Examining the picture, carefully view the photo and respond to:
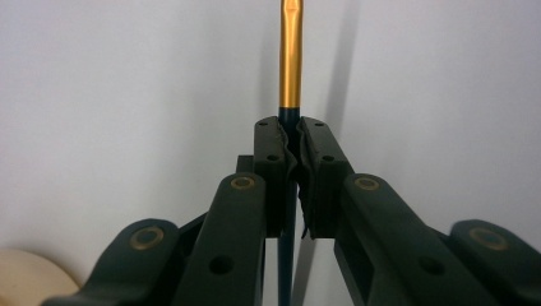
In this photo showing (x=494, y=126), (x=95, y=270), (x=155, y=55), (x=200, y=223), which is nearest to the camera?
(x=95, y=270)

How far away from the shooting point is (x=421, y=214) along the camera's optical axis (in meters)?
0.126

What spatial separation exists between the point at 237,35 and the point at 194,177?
0.076 meters

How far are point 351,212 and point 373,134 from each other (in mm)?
68

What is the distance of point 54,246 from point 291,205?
0.151 m

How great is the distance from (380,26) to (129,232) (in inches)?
5.12

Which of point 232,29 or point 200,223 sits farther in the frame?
point 232,29

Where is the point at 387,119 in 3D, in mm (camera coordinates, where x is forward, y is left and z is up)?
(127, -54, 16)

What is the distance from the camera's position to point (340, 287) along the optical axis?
13.3 centimetres

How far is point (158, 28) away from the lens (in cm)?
14.6

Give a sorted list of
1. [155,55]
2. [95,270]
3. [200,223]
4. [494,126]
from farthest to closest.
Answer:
[155,55]
[494,126]
[200,223]
[95,270]

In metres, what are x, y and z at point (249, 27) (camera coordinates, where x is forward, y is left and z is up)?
(0.138, 0.010, 0.063)

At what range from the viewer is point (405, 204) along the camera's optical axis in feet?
0.221

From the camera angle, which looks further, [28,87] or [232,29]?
[28,87]

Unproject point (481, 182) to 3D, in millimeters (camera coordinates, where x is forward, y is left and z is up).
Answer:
(121, -93, -13)

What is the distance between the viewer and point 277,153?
3.39 inches

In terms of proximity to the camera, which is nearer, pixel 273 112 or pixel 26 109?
pixel 273 112

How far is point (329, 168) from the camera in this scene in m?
0.080

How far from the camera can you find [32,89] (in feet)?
0.529

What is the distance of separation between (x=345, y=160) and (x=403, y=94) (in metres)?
0.066

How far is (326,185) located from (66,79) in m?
0.161

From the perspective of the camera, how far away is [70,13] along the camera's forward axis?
155mm

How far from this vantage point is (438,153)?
124 millimetres
